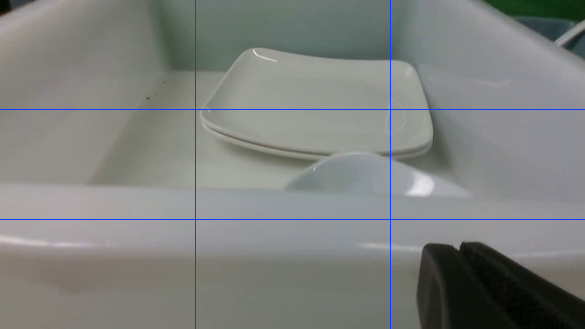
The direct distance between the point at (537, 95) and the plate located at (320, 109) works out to 23.0 centimeters.
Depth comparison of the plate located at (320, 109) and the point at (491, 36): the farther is the plate located at (320, 109).
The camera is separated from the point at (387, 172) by 32.9 centimeters.
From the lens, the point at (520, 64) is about 30.5 centimeters away.
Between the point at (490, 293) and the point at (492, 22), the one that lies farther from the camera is the point at (492, 22).
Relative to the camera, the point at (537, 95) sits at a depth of 28.5 centimeters.
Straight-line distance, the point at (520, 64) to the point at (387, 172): 12.4 centimeters.
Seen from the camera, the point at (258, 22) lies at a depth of 54.2 centimeters.
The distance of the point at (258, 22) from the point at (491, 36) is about 30.0 centimeters.
